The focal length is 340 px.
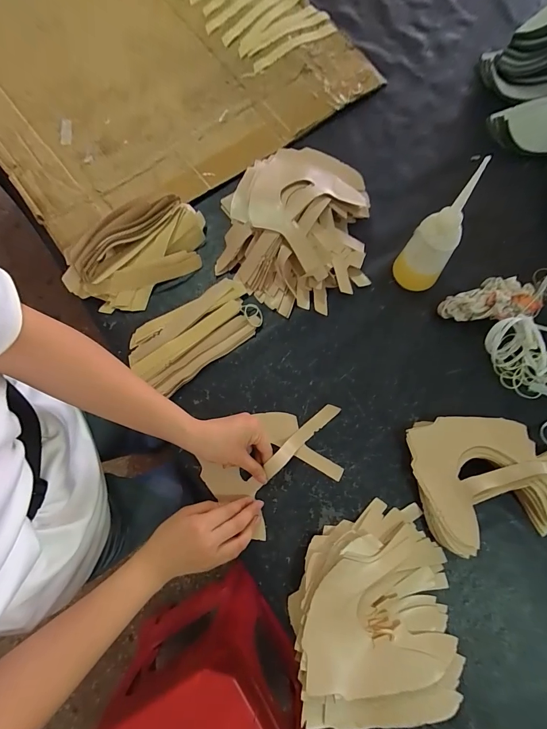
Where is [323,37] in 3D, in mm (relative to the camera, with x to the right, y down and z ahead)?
(93, -580, 704)

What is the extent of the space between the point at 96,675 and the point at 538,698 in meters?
1.160

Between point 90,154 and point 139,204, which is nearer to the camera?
point 139,204

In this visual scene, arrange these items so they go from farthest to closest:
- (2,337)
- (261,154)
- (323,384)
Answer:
1. (261,154)
2. (323,384)
3. (2,337)

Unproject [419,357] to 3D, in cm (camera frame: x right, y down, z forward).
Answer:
(21.5, -0.2, 50.0)

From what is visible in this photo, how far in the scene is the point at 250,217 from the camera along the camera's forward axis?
1.682 ft

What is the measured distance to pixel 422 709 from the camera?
326 millimetres

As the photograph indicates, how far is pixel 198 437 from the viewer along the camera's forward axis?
390 mm

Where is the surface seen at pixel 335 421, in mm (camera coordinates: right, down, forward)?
(88, 86, 468)

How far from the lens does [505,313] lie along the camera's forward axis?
48.9 centimetres

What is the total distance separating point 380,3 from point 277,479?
2.946 feet

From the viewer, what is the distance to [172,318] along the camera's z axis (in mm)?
515

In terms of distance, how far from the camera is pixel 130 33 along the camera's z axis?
727 millimetres

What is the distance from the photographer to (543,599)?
390mm

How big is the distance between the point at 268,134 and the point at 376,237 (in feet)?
0.839

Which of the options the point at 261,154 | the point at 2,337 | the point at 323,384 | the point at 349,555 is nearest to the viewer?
the point at 2,337

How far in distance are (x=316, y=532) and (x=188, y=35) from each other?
87.0cm

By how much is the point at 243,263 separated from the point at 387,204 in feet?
0.886

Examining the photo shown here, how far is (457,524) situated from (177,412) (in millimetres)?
370

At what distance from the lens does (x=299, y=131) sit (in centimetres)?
63.0

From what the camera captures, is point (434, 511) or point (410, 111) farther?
point (410, 111)

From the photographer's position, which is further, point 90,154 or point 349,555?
point 90,154

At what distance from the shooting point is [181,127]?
0.633 metres
